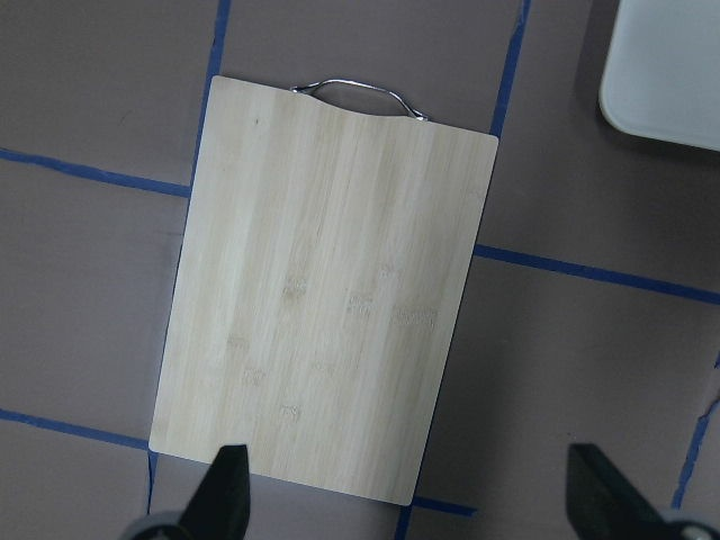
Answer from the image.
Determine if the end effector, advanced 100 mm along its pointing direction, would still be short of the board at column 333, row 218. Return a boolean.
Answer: true
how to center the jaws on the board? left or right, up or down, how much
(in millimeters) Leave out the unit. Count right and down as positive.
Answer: [-39, -70]
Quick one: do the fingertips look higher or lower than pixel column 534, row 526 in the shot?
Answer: higher
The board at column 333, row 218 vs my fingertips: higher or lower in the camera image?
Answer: higher
